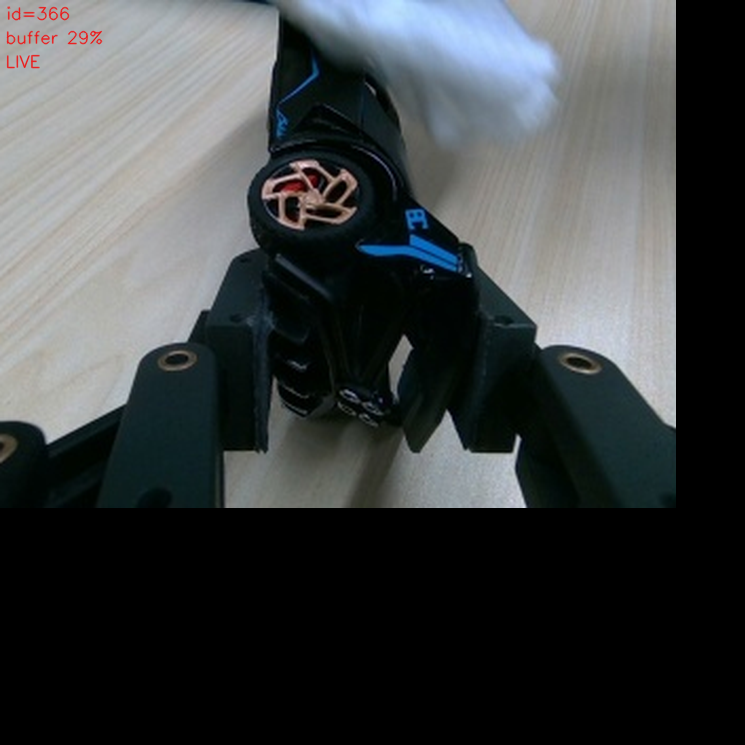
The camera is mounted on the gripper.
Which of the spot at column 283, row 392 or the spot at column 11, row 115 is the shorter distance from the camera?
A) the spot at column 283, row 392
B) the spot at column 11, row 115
A
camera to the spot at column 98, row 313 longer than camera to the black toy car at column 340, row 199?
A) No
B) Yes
B
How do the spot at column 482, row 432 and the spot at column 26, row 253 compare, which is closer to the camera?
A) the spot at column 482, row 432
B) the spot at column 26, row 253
A
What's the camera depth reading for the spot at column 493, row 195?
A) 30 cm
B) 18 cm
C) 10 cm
B
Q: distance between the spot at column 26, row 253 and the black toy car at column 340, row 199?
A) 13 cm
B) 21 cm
A
